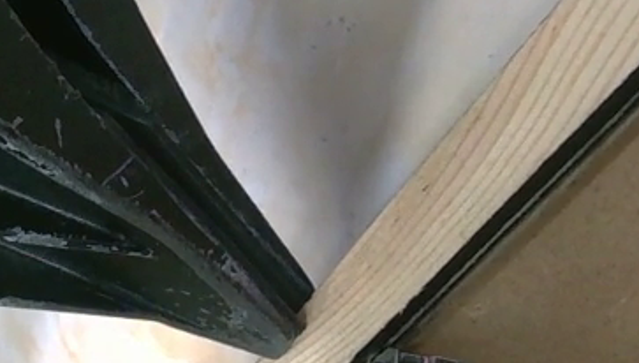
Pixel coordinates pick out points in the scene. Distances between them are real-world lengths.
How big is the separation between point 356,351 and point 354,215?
0.115ft

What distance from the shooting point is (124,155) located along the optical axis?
0.122 m

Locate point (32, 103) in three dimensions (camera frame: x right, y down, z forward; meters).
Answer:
(-0.042, -0.012, 0.109)

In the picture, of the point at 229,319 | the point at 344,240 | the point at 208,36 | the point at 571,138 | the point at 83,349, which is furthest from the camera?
the point at 83,349

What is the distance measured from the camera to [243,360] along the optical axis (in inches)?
7.53

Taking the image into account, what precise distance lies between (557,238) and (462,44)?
43 mm

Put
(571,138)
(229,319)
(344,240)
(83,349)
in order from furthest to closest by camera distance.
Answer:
(83,349), (344,240), (229,319), (571,138)

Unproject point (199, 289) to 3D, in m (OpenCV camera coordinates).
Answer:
(-0.023, 0.020, 0.140)

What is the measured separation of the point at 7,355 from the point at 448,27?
8.44 inches

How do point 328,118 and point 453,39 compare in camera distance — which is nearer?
point 453,39

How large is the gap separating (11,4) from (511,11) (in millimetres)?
86

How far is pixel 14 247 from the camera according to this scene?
0.149 m

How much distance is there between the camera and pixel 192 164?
0.435ft

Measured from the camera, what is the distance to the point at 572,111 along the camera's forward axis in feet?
0.390

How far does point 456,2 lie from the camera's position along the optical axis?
6.05 inches

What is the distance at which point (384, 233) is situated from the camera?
5.48 inches

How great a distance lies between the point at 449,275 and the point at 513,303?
1.1 cm

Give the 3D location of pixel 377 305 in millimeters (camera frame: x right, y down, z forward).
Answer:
(10, 23, 141)

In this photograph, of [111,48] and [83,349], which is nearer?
[111,48]

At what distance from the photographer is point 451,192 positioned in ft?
0.430

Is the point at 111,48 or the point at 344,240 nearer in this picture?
the point at 111,48

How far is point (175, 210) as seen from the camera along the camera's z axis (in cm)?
12.9

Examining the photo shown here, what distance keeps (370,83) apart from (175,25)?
0.069m
